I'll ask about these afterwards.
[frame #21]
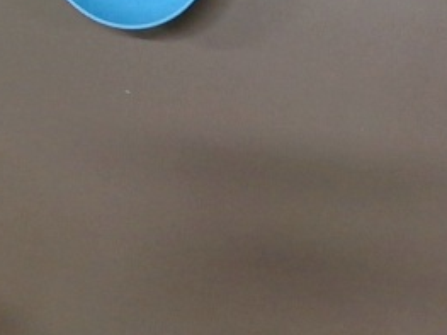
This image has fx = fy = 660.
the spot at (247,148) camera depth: 58.9 cm.
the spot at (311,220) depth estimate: 59.1 cm.
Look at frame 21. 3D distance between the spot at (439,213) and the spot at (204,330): 24.7 cm.
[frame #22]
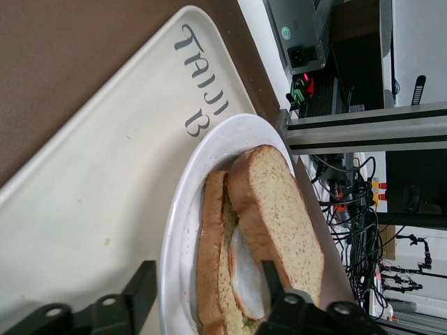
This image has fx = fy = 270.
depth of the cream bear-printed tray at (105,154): 15.1 cm.
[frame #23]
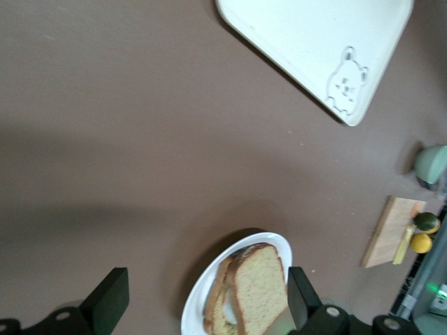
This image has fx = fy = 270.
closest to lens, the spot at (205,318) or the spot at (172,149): The spot at (172,149).
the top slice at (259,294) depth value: 42.5 cm.
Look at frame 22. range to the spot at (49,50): 13.0 cm.
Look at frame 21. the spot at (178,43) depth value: 58.1 cm.
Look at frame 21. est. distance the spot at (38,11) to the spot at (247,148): 21.5 cm.
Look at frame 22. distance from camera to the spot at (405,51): 177.5 cm.
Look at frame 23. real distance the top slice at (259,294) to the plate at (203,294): 9.0 cm.
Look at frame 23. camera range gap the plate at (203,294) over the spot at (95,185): 15.1 cm.
